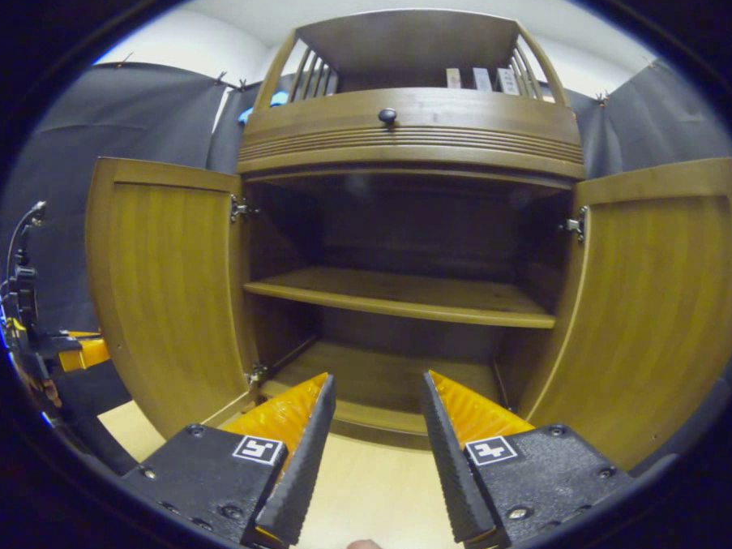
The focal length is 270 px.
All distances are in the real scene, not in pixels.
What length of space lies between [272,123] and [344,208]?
380mm

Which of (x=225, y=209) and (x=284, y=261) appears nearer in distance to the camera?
(x=225, y=209)

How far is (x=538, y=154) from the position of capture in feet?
0.836

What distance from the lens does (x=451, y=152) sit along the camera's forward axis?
0.291 m

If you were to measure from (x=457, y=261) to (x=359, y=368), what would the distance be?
42.1 centimetres

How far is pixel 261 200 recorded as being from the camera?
18.65 inches

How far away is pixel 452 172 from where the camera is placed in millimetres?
308

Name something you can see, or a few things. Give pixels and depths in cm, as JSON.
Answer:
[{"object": "shoe cabinet", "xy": [409, 131], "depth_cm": 30.5}]

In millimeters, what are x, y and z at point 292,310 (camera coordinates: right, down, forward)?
(-197, 110, 671)

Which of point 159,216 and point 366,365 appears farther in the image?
point 366,365

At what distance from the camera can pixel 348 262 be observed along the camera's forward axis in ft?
2.424

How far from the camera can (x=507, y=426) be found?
77mm

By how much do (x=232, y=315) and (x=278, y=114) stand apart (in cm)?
42.5

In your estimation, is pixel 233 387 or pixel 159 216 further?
pixel 233 387

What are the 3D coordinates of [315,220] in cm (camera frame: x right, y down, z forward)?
(-14.3, -17.1, 71.6)

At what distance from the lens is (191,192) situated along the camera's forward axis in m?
0.314

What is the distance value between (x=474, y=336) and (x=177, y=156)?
1334 mm

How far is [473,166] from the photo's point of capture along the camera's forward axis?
0.291 meters
